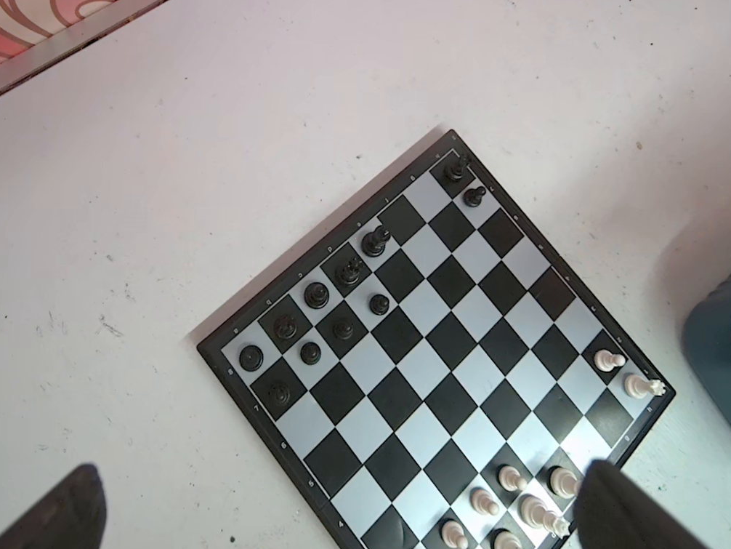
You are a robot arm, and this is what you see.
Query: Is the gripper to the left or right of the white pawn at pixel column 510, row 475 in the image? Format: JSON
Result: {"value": "left"}
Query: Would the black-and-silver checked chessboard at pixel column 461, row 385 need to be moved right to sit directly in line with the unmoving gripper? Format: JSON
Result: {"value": false}
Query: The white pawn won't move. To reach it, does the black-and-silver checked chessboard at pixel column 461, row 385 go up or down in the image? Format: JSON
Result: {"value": "down"}
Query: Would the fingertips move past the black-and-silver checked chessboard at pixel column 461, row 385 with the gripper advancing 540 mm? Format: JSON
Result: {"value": true}
